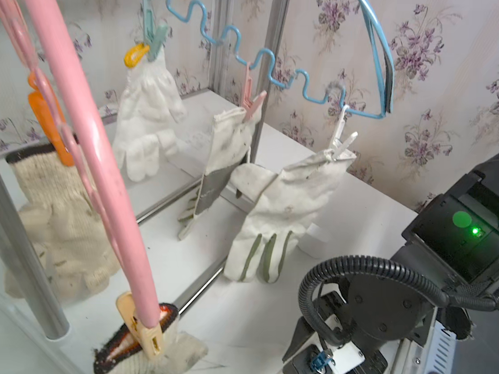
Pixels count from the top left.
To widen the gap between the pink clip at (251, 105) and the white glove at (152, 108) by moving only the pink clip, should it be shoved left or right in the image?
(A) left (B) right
B
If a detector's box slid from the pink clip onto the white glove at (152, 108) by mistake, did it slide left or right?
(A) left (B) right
A
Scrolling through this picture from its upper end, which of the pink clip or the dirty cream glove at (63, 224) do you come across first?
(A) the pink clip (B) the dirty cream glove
A
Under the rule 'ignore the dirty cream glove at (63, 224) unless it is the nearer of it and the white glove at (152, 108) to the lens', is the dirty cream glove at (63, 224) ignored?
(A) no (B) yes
A
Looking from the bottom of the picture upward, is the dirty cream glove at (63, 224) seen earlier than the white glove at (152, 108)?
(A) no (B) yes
B
